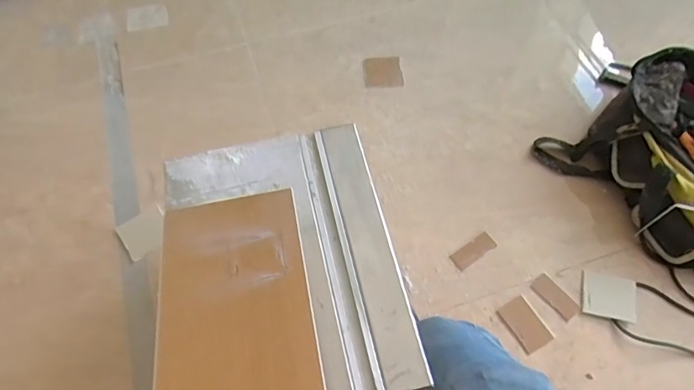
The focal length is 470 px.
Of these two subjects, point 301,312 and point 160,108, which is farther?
point 160,108

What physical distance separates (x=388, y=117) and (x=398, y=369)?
648 mm

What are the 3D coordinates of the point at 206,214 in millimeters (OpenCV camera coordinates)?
(-195, 27, 655)

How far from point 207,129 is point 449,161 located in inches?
21.13

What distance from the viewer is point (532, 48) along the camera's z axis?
113.6 centimetres

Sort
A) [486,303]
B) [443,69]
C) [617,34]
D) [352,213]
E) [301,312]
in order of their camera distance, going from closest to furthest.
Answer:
[301,312] → [352,213] → [486,303] → [443,69] → [617,34]

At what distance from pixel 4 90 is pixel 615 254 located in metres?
1.431

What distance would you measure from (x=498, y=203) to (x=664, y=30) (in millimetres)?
704

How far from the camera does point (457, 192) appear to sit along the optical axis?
97.7 cm

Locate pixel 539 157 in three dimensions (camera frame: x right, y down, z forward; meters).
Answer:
(0.416, -0.081, 1.017)

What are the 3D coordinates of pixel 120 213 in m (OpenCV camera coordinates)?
(-0.468, 0.039, 0.975)

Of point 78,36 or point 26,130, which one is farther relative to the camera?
point 78,36

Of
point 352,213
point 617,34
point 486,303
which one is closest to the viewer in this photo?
point 352,213

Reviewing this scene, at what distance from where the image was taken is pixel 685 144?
3.016ft

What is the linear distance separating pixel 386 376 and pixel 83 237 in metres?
0.712

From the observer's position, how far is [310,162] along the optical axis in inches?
27.72

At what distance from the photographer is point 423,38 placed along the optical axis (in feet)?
3.925

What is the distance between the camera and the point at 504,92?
1086 millimetres

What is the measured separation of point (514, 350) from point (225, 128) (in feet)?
2.430

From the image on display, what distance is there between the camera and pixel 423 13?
1.240m

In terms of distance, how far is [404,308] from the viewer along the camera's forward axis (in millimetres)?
596

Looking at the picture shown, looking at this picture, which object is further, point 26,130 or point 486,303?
point 26,130

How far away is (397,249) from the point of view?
0.921m
